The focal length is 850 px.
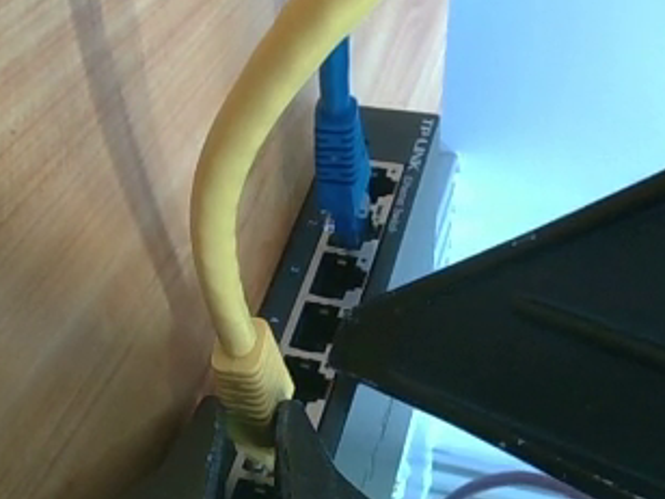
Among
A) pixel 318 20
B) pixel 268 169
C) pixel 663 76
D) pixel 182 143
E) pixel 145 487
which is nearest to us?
pixel 318 20

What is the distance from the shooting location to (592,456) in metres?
0.139

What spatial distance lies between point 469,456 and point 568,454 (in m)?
0.556

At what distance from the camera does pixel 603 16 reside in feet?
1.458

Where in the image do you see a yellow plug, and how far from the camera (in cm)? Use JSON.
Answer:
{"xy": [247, 374], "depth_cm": 13.2}

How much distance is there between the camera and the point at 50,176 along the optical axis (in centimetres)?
9.5

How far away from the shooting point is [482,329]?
0.149m

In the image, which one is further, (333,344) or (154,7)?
(333,344)

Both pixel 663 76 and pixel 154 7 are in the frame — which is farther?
pixel 663 76

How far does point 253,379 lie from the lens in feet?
0.438

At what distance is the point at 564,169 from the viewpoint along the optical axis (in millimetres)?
510

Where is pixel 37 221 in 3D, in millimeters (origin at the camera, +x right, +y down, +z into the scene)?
(-33, -3, 93)

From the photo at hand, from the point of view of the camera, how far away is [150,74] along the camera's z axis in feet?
0.379

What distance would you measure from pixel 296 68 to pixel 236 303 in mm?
45

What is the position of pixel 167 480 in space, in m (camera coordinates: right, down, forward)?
(-0.021, 0.029, 0.104)

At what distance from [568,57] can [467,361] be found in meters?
0.350

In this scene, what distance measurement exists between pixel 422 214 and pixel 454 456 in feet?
1.659

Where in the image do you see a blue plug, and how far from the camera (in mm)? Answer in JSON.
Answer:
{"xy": [340, 180], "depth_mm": 175}

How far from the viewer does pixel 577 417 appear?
14.1cm
